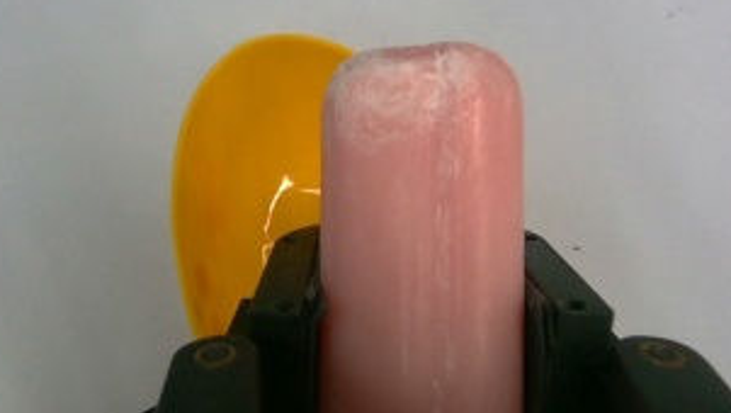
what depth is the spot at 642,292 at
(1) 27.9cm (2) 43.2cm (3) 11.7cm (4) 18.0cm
(4)

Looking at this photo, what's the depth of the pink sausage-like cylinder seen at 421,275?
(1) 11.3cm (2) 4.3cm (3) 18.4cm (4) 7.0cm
(4)

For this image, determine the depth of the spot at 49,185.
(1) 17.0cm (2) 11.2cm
(1)

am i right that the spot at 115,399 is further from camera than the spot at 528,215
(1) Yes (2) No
(2)

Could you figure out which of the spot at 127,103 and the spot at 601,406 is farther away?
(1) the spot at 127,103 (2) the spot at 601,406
(1)

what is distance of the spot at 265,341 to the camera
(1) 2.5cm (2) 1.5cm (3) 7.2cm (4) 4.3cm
(3)

